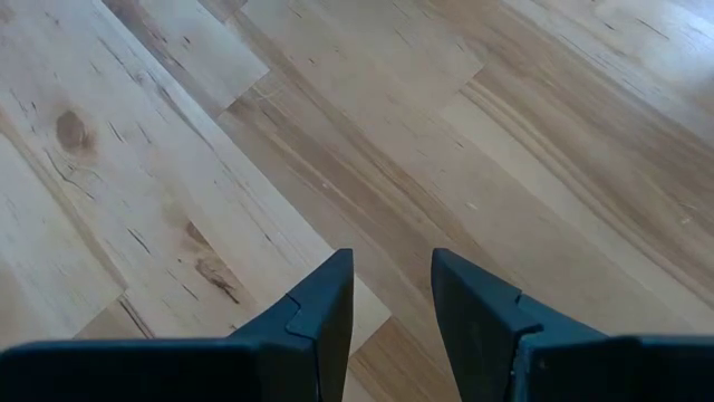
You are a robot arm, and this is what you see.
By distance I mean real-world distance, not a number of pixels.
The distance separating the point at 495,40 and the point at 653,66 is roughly 8 cm.
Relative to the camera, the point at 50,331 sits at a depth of 18 cm.
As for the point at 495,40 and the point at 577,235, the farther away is the point at 495,40.
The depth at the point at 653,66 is 19 cm.
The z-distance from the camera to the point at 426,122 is 19 cm.
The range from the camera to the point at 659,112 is 18 cm.
